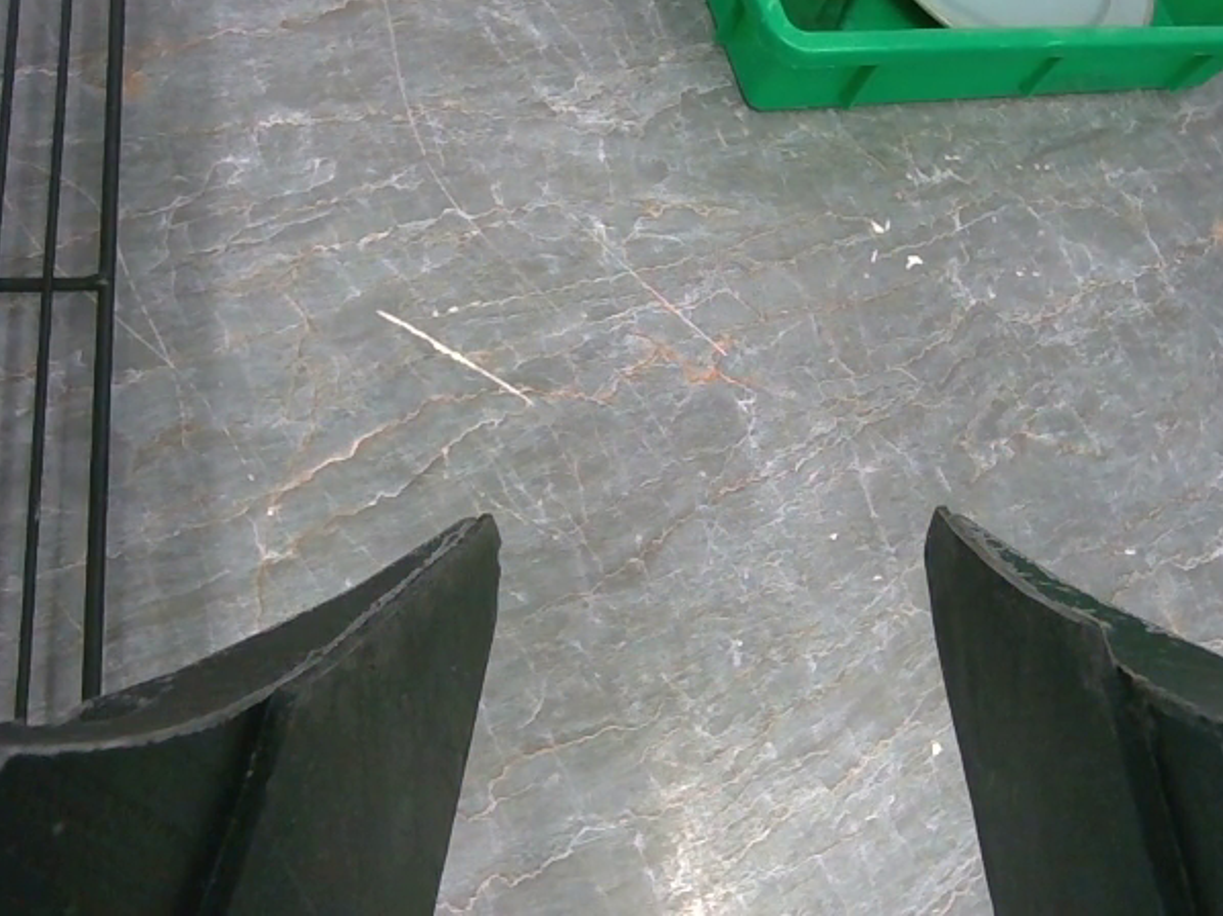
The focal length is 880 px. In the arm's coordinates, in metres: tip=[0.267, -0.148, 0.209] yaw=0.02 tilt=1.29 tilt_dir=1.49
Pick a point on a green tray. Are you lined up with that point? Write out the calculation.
Green tray: at (888, 58)
Going straight down, the gripper lands at: (545, 678)
Gap right in the picture ≈ 0.130 m
Gap up in the picture ≈ 0.275 m
Picture right, in the arm's axes = (cos(yaw), sin(yaw)) = (cos(0.02), sin(0.02)) = (1.000, 0.020)
Picture up, in the arm's axes = (-sin(yaw), cos(yaw)) = (-0.020, 1.000)
Move = gap right × picture right + gap up × picture up = 0.130 × (1.000, 0.020) + 0.275 × (-0.020, 1.000) = (0.124, 0.278) m
Target = tip + move = (0.267, -0.148) + (0.124, 0.278) = (0.391, 0.130) m
Length of the move = √(0.124² + 0.278²) = 0.304 m
Lined up (within 0.02 m)? 0.304 ≥ 0.02, so no
